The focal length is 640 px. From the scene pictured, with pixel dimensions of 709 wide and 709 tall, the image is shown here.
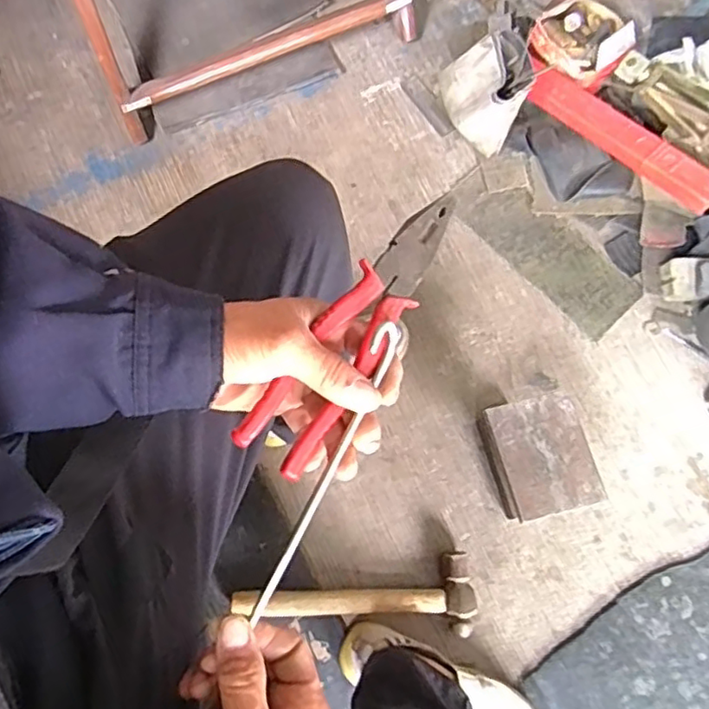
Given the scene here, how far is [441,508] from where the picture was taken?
88.9cm

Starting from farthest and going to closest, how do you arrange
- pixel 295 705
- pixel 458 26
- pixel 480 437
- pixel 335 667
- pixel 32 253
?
pixel 458 26
pixel 480 437
pixel 335 667
pixel 295 705
pixel 32 253

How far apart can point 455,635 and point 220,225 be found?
25.09 inches

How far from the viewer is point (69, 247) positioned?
33.1 cm

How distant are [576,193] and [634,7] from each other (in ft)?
1.174

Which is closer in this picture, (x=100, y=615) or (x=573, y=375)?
(x=100, y=615)

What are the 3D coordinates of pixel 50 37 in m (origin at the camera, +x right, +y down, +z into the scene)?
(-0.480, -0.501, 0.971)

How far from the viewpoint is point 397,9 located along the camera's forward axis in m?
0.978

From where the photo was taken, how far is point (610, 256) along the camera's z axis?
97.5 centimetres

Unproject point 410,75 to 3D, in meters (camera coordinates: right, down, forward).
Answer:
(0.085, -0.435, 1.023)

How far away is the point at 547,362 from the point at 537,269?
136 millimetres

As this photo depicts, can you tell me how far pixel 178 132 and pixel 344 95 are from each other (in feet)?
0.867

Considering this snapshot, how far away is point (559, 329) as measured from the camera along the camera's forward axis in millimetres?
952

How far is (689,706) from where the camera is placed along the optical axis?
822 millimetres

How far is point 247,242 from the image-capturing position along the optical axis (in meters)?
0.452

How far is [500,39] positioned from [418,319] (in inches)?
16.13

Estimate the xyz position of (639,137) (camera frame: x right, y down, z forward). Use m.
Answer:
(0.381, -0.294, 0.921)

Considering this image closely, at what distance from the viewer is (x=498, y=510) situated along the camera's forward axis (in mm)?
894

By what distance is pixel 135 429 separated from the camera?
388 mm

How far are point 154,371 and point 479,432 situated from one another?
2.126 ft

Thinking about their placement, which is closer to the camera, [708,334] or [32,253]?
[32,253]

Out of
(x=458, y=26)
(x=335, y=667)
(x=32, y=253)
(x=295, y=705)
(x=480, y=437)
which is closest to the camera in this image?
(x=32, y=253)
